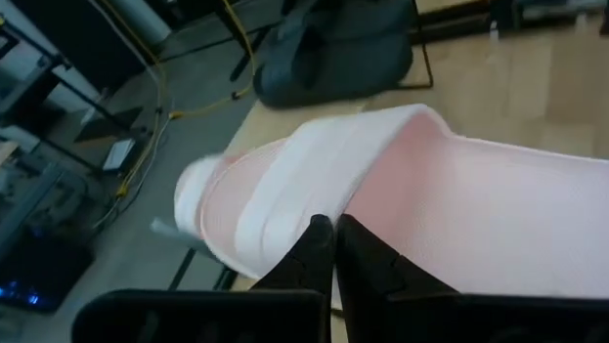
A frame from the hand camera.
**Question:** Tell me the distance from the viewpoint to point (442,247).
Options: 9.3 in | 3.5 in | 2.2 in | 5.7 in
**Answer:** 5.7 in

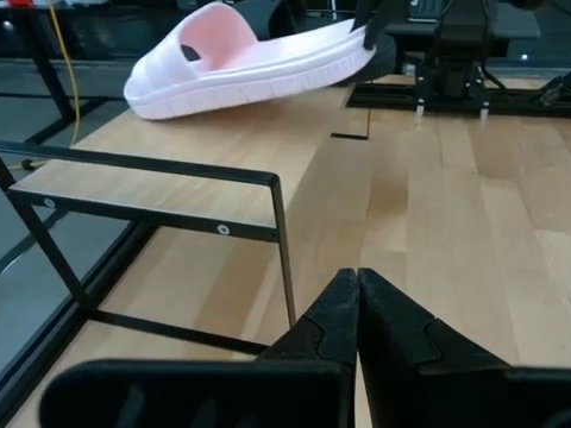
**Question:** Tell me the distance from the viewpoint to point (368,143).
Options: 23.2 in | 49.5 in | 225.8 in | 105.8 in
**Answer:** 23.2 in

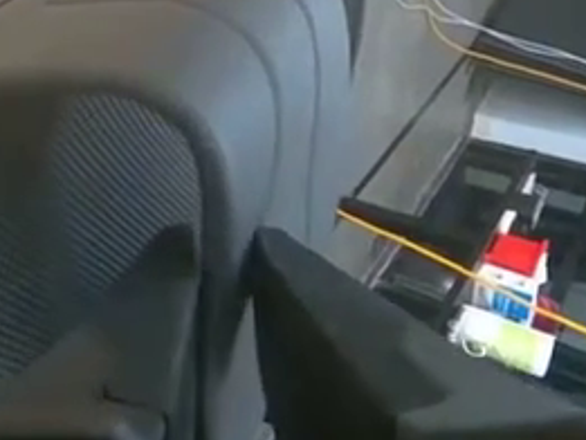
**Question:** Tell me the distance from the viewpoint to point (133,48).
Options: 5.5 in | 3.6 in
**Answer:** 3.6 in

